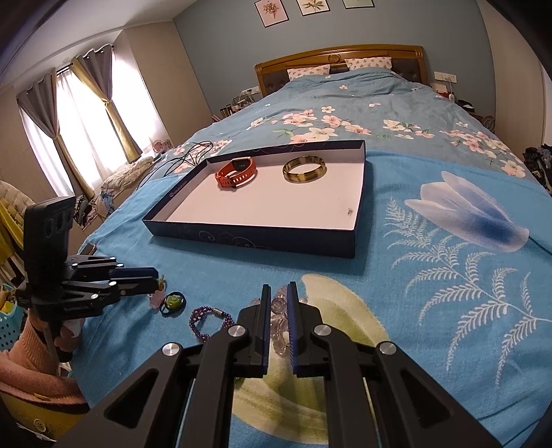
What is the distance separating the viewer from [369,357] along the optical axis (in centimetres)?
6.8

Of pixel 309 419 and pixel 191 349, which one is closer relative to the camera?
pixel 191 349

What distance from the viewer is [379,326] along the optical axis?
0.397ft

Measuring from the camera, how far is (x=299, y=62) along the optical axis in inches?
62.19

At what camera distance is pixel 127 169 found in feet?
6.01

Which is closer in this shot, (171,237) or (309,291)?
(309,291)

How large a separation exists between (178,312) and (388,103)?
3.861ft

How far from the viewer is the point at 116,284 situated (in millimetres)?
155

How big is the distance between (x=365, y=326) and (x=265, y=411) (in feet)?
0.28

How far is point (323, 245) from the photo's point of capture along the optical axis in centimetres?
16.8

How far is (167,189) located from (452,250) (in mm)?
475

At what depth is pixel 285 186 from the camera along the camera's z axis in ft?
0.90

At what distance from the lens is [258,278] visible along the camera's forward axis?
182 mm

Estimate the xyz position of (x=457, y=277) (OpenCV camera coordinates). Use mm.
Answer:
(142, 30, 120)

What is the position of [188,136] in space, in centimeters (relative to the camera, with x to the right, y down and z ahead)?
(-115.2, -132.3, 234.2)

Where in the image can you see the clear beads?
(277,304)

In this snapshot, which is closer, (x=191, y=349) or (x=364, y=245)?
(x=191, y=349)
